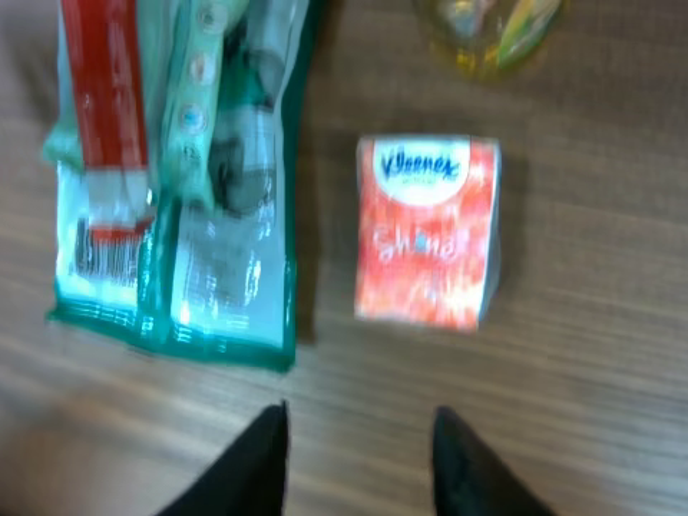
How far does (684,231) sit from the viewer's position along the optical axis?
0.586ft

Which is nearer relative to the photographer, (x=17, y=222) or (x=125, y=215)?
(x=125, y=215)

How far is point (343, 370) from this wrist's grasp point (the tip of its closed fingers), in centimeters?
14.0

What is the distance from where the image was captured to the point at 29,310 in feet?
0.928

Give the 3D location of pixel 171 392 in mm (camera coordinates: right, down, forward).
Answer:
(-98, 76, 266)

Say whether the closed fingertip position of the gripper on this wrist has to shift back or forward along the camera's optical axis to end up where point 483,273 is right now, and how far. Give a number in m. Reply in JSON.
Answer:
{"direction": "forward", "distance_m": 0.084}

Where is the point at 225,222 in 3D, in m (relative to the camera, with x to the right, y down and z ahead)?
(-0.054, -0.016, 0.214)

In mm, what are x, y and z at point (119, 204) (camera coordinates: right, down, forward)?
(-92, -22, 194)

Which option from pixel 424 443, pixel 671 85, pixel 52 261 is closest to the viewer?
pixel 671 85

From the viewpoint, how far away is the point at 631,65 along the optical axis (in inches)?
6.78

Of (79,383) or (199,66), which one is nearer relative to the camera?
(199,66)

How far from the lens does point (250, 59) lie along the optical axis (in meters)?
0.191

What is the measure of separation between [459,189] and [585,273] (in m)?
0.069

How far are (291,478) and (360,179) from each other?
17.1 centimetres

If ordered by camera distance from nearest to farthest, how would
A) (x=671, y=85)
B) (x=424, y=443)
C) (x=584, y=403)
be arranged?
1. (x=671, y=85)
2. (x=584, y=403)
3. (x=424, y=443)

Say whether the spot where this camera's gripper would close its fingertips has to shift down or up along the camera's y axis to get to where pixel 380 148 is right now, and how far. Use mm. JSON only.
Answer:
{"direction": "up", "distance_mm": 77}

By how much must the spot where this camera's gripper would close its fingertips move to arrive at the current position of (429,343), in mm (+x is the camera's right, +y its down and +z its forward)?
(37, 5, 123)

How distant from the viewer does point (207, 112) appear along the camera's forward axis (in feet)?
0.603

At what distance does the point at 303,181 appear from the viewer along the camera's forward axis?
0.218 metres

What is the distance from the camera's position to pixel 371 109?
0.203 meters

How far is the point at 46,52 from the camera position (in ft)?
0.794

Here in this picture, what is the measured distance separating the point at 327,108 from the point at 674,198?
14.7cm

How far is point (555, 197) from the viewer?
0.621 ft

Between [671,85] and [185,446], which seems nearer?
[671,85]

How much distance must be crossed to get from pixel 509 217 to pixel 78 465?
30.1 cm

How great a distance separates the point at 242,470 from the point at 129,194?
0.515 ft

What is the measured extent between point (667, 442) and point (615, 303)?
0.067 metres
